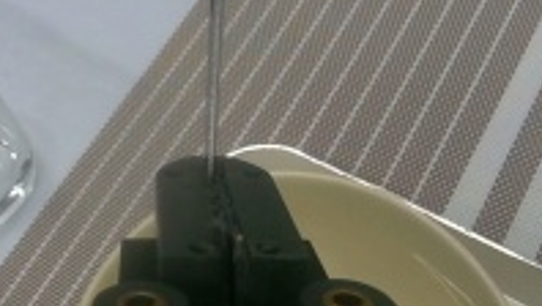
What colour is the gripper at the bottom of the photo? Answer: The gripper is black.
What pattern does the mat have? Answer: Light and dark stripes
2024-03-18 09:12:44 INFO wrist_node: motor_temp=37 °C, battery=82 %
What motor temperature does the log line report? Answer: 37 °C
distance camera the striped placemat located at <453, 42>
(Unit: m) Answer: Around 0.286 m
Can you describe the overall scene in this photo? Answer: A dark gripper with a thin metal rod rising from it reaches in over a pale yellowish, rounded dish. Beneath the dish is a light-coloured piece with a shiny rim, resting on a striped mat. A pale surface and part of a clear, glassy object show at the left.
